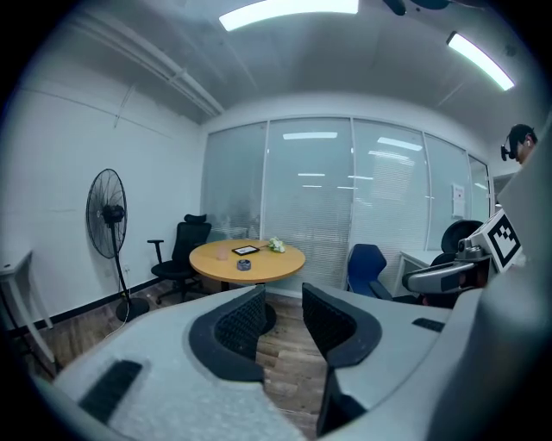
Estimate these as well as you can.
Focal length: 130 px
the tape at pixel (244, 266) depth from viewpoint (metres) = 0.75
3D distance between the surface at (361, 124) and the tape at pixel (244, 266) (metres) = 1.98
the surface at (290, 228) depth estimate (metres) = 1.55
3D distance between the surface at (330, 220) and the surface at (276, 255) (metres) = 0.75
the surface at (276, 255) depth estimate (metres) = 1.09
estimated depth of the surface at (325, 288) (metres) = 0.09
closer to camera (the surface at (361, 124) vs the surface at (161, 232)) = surface at (361, 124)
